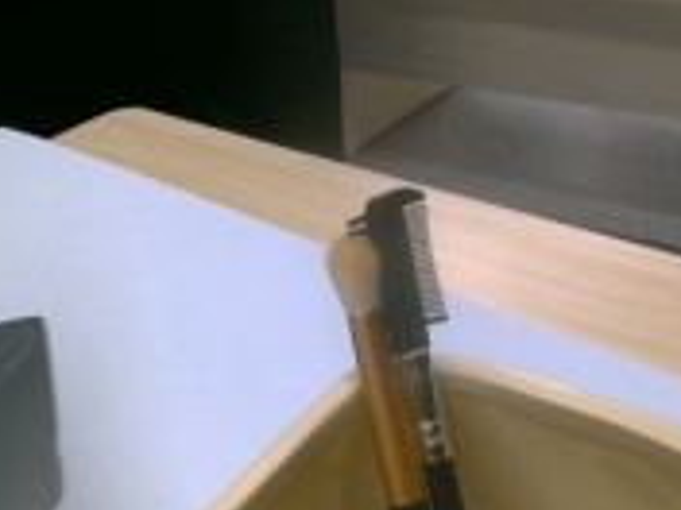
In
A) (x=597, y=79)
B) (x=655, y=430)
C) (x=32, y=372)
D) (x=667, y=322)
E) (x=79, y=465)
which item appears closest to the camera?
(x=32, y=372)

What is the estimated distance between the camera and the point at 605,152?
167.1 cm

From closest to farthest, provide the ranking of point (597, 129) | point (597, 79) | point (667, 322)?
point (667, 322), point (597, 79), point (597, 129)

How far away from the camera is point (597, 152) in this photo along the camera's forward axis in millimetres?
1689

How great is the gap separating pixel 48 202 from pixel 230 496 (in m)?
0.394

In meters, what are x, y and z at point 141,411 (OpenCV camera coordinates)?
(-0.077, 0.061, 0.325)

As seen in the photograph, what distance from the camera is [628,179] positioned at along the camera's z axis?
64.87 inches

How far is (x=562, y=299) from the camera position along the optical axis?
1.244 feet

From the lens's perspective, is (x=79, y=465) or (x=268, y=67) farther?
(x=268, y=67)

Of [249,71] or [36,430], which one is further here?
[249,71]

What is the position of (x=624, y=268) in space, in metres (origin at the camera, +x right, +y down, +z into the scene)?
(0.134, 0.007, 0.395)

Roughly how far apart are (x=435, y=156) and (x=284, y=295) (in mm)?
1608

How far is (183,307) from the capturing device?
1.255 feet

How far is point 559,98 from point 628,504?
1.471m

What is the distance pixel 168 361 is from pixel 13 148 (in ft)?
0.958

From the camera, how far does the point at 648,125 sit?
5.103 feet

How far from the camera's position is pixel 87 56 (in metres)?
1.128

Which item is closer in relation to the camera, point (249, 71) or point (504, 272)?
point (504, 272)

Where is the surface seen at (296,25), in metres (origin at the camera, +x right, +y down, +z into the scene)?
(-0.069, -0.358, 1.333)

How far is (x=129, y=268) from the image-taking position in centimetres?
41.8

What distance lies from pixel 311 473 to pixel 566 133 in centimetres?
169.4

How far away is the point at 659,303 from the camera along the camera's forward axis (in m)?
0.368

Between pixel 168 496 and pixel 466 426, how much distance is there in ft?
0.523
